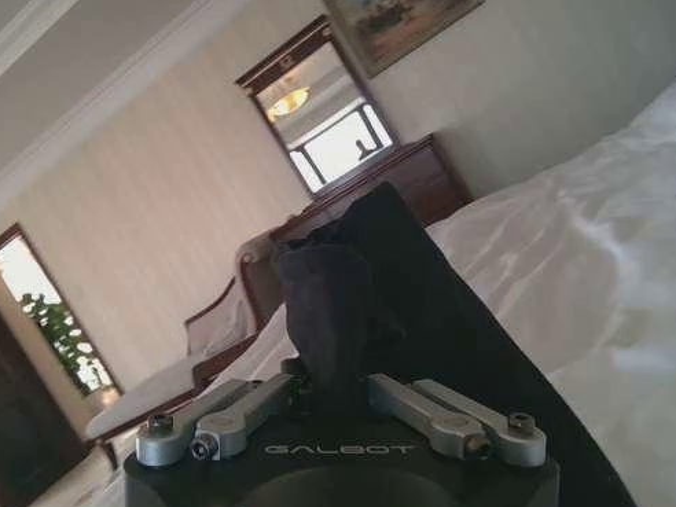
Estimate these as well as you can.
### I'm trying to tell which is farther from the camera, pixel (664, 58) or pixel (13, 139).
Pixel (13, 139)

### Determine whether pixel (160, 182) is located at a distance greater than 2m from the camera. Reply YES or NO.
YES

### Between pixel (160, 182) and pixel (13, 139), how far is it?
1.10m

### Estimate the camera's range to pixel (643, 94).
3.16m

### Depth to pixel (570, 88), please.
3.24m

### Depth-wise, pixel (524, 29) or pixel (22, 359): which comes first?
Pixel (524, 29)

